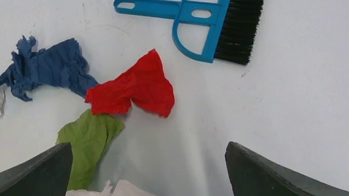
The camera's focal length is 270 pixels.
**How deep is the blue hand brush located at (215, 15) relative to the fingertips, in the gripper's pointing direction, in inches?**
6.5

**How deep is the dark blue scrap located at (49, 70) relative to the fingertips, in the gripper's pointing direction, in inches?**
5.2

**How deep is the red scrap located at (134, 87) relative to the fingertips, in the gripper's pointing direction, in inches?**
3.7

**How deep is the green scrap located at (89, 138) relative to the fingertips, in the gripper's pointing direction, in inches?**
1.9

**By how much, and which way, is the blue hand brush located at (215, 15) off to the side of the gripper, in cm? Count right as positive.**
6.9

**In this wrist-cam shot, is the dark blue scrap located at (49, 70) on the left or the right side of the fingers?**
left

